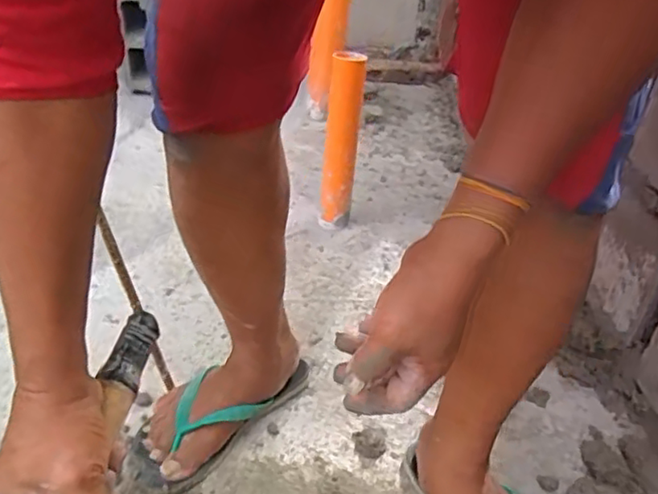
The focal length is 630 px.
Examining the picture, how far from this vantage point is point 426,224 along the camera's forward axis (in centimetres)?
122.4

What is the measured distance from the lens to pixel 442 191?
1330mm

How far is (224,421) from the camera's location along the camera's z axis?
731 millimetres

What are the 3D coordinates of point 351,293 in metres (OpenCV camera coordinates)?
(0.036, 0.074, 1.008)

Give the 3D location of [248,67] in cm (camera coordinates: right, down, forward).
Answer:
(-6.4, -14.3, 49.8)

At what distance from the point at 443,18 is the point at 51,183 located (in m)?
1.670

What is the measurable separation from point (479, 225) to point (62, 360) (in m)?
0.281

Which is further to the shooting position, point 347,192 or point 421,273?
point 347,192

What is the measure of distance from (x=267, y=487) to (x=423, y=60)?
4.824 ft

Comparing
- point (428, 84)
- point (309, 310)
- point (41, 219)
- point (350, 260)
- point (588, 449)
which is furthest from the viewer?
point (428, 84)

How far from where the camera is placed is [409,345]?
1.353 ft

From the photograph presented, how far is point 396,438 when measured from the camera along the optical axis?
2.535ft

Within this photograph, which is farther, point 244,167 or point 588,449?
point 588,449

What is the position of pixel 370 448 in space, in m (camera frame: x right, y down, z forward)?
(0.050, 0.243, 0.756)

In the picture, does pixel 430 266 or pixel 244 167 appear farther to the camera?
pixel 244 167

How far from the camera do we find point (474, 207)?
40.6cm

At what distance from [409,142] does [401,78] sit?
0.396 meters

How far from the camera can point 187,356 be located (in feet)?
2.868

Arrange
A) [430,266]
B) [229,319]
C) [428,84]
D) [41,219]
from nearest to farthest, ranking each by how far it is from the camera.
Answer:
1. [41,219]
2. [430,266]
3. [229,319]
4. [428,84]

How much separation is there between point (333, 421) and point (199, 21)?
1.698ft

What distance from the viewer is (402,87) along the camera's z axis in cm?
177.8

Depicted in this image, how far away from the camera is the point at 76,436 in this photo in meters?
0.397

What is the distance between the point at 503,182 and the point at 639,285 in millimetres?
585
